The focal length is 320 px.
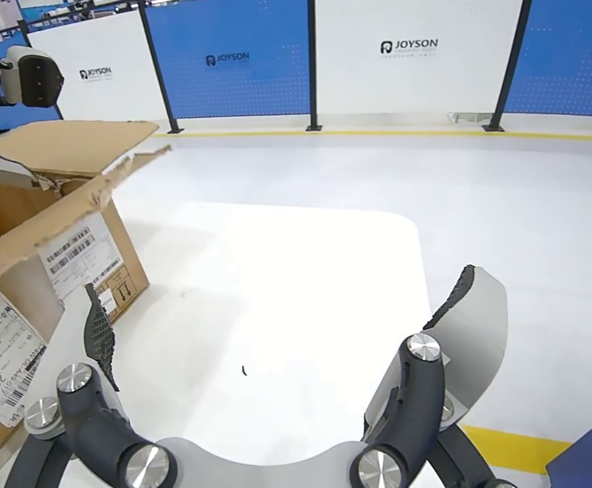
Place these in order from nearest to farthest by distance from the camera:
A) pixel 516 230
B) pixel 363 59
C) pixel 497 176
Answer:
pixel 516 230
pixel 497 176
pixel 363 59

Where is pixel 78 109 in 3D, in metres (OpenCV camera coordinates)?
(-2.346, -1.427, 3.341)

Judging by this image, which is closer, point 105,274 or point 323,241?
point 105,274

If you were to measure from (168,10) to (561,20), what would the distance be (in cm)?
294.9

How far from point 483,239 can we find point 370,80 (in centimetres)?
173.8

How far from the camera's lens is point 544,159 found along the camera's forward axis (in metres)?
2.220

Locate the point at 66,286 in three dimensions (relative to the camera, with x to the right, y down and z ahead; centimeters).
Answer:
(-24.4, 4.6, 32.1)

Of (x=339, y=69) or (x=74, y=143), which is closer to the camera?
(x=74, y=143)

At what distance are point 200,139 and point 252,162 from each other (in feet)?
2.843

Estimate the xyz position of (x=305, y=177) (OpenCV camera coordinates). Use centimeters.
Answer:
(2.3, -42.2, 220.4)

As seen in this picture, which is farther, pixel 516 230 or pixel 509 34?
pixel 509 34

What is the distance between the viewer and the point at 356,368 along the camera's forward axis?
0.317 meters

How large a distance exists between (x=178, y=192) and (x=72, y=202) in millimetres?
2015

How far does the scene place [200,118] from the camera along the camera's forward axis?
125.38 inches

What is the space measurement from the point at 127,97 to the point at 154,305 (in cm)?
355.9

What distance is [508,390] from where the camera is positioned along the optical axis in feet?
3.277

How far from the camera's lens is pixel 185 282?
42.8 centimetres

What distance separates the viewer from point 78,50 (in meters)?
2.980

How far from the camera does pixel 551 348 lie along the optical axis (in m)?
1.104

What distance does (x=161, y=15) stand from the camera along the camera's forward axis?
272.1 centimetres

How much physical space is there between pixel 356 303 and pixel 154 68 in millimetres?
3416

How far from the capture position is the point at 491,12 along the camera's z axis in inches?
90.16

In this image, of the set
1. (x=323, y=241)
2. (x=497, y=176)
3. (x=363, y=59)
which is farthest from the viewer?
(x=363, y=59)
